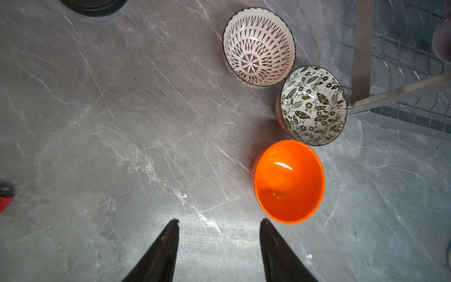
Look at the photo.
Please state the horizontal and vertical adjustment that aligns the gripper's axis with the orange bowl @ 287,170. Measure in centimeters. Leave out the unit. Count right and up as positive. 11.1, -7.5
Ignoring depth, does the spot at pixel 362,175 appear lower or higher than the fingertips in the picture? Higher
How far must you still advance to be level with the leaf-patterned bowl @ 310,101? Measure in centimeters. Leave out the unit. 22.2
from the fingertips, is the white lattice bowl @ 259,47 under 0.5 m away Yes
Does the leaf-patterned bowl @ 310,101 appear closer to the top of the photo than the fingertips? Yes
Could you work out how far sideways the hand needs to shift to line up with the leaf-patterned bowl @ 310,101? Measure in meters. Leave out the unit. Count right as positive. 0.164
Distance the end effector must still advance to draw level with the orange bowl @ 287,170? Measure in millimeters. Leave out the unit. 149
